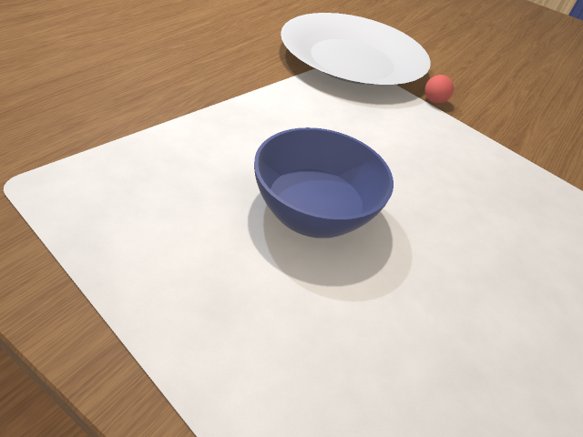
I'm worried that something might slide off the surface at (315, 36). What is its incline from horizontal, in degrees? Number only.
22

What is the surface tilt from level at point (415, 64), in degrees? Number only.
27

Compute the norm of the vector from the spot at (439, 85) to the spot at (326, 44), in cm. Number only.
17.4

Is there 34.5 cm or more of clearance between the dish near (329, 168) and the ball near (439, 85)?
No

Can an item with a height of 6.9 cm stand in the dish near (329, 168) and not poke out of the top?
No

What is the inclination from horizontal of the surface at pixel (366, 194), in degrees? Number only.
60

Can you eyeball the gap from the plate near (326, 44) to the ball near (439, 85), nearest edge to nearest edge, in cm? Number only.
0.9

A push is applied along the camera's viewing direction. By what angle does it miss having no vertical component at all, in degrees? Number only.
44

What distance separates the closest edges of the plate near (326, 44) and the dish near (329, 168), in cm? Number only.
14.1

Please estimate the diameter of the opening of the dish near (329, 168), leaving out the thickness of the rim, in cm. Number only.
10.9

